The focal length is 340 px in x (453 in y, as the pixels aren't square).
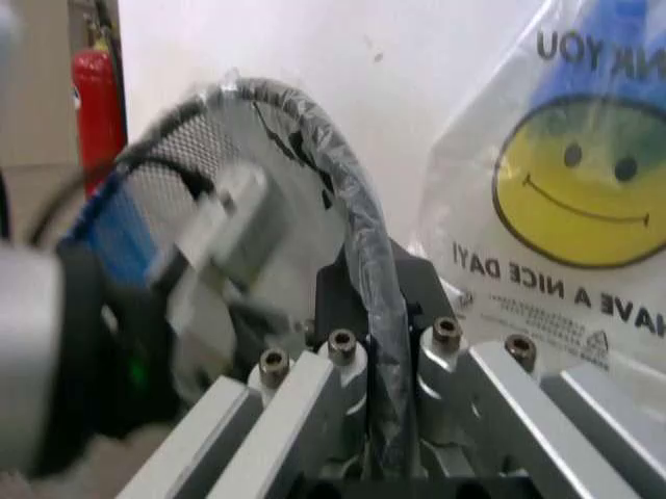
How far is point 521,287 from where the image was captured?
34.7 centimetres

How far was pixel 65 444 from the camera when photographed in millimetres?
130

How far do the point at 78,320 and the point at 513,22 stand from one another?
1.247 ft

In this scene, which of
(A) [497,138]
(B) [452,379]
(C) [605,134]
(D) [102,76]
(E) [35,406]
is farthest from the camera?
(D) [102,76]

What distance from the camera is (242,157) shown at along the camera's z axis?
167 mm

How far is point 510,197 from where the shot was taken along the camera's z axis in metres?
0.33

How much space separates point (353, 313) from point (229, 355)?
91mm

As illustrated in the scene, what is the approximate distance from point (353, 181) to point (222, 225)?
0.08m

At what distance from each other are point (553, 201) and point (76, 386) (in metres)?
0.36

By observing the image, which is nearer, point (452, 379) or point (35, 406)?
point (452, 379)

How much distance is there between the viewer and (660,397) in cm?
31.7

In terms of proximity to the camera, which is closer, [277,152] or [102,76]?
[277,152]

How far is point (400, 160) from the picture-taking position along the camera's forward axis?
0.41m

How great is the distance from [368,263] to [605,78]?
302 mm

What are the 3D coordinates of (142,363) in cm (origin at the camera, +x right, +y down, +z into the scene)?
(-8.1, 3.6, 14.6)

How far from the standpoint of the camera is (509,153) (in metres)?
0.33

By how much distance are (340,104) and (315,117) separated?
0.33m

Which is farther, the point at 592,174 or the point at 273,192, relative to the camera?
the point at 592,174

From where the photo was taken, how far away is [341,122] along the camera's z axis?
0.44 meters

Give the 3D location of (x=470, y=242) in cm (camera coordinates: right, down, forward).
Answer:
(15.1, -0.9, 35.9)

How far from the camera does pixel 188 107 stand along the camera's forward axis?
16.9cm

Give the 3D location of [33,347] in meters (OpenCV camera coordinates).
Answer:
(-0.102, 0.024, 0.116)

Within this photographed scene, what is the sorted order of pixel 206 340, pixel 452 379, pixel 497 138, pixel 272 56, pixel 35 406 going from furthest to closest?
pixel 272 56 → pixel 497 138 → pixel 206 340 → pixel 35 406 → pixel 452 379
